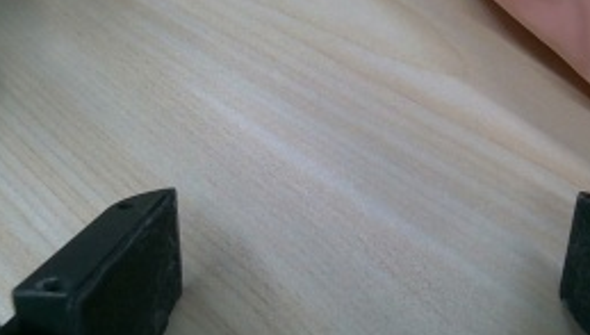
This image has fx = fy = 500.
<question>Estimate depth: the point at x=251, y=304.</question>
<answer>0.103 m.</answer>
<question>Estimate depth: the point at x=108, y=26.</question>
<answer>0.145 m.</answer>
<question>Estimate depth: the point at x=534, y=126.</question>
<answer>0.121 m.</answer>
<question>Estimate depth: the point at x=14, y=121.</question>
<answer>0.129 m.</answer>
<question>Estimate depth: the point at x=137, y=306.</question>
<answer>0.074 m.</answer>
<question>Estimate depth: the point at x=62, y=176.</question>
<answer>0.120 m.</answer>
